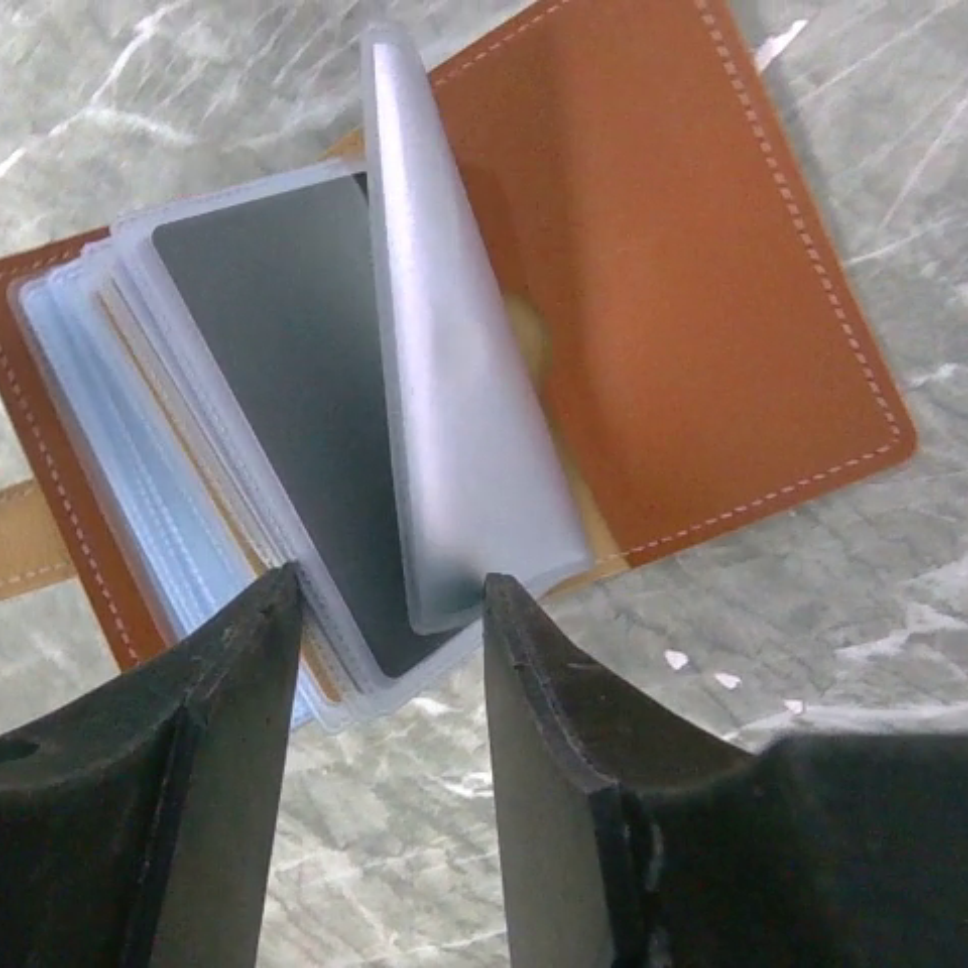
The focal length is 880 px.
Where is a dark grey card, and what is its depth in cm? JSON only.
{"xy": [267, 261], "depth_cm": 15.3}
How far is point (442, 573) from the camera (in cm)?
14.8
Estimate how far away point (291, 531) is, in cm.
14.6
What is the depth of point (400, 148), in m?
0.142
